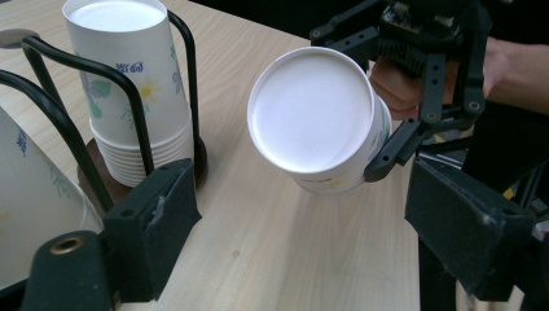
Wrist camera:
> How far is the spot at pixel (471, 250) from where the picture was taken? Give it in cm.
Its depth is about 6.6 cm.
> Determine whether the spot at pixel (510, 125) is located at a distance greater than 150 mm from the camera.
Yes.
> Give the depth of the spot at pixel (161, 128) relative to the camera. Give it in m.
Roughly 0.195 m.
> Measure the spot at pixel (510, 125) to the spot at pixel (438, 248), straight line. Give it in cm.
Around 37.6 cm.
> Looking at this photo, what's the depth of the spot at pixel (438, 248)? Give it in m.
The spot at pixel (438, 248) sits about 0.078 m away.
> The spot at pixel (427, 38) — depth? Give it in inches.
It's about 6.9 in away.
